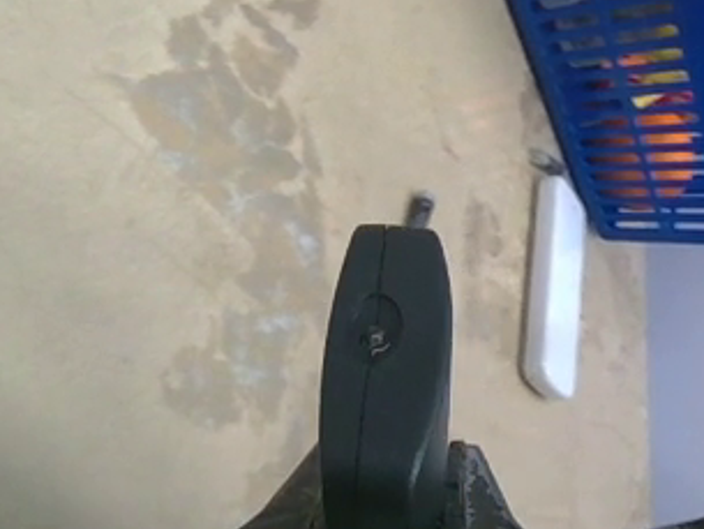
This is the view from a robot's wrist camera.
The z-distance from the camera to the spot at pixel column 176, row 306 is 27.6 centimeters.
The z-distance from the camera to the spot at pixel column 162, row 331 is 27.0 centimeters.
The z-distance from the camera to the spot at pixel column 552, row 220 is 53.8 centimeters.
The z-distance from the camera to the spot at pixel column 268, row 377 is 31.2 centimeters.
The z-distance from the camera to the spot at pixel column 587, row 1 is 51.2 centimeters.
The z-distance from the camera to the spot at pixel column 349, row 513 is 9.5 centimeters.
